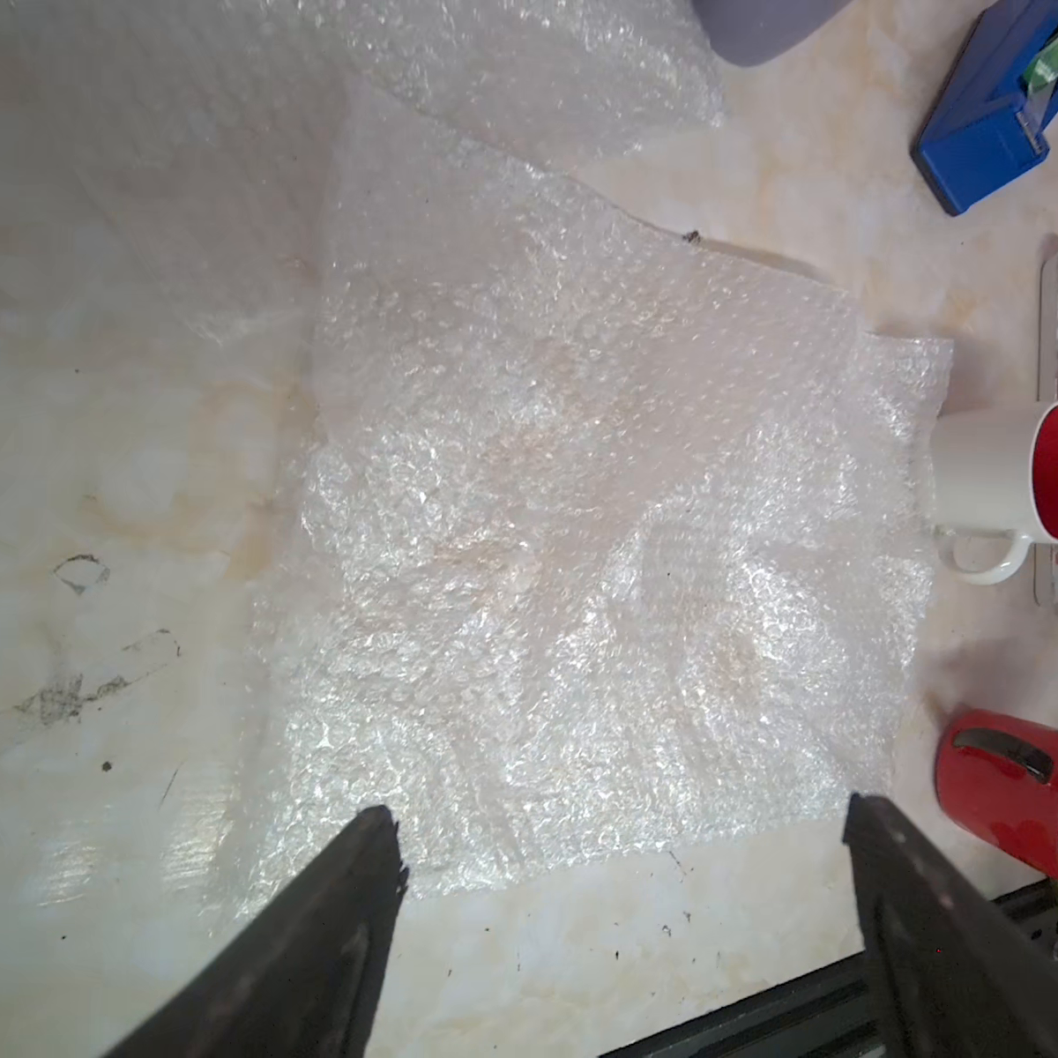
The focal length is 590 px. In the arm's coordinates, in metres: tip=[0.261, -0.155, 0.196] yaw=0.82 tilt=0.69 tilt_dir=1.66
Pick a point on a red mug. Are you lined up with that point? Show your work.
Red mug: pixel (1031, 787)
Going straight down, the gripper lands at: (408, 650)
Gap right in the image: about 0.371 m
Gap up in the image: about -0.109 m
Image right, in the arm's axes = (cos(yaw), sin(yaw)) = (cos(0.82), sin(0.82)) = (0.682, 0.731)
Image up, in the arm's axes = (-sin(yaw), cos(yaw)) = (-0.731, 0.682)
Move = gap right * image right + gap up * image up = 0.371 * (0.682, 0.731) + (-0.109) * (-0.731, 0.682) = (0.333, 0.197) m
New position = tip + move = (0.261, -0.155) + (0.333, 0.197) = (0.594, 0.042) m
Distance to move = sqrt(0.333^2 + 0.197^2) = 0.387 m
Lined up (within 0.02 m)? 0.387 >= 0.02, so no
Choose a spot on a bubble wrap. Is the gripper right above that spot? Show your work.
Bubble wrap: pixel (596, 597)
Going straight down, the gripper lands at: (408, 650)
Gap right in the image: about 0.090 m
Gap up in the image: about 0.017 m
Image right, in the arm's axes = (cos(yaw), sin(yaw)) = (cos(0.82), sin(0.82)) = (0.682, 0.731)
Image up, in the arm's axes = (-sin(yaw), cos(yaw)) = (-0.731, 0.682)
Move = gap right * image right + gap up * image up = 0.090 * (0.682, 0.731) + 0.017 * (-0.731, 0.682) = (0.049, 0.077) m
New position = tip + move = (0.261, -0.155) + (0.049, 0.077) = (0.310, -0.078) m
Distance to move = sqrt(0.049^2 + 0.077^2) = 0.091 m
Lined up (within 0.02 m)? 0.091 >= 0.02, so no
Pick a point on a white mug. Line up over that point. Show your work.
White mug: pixel (1013, 457)
Going straight down, the gripper lands at: (408, 650)
Gap right in the image: about 0.334 m
Gap up in the image: about 0.087 m
Image right, in the arm's axes = (cos(yaw), sin(yaw)) = (cos(0.82), sin(0.82)) = (0.682, 0.731)
Image up, in the arm's axes = (-sin(yaw), cos(yaw)) = (-0.731, 0.682)
Move = gap right * image right + gap up * image up = 0.334 * (0.682, 0.731) + 0.087 * (-0.731, 0.682) = (0.164, 0.303) m
New position = tip + move = (0.261, -0.155) + (0.164, 0.303) = (0.425, 0.148) m
Distance to move = sqrt(0.164^2 + 0.303^2) = 0.345 m
Already lined up (within 0.02 m)? 0.345 >= 0.02, so no
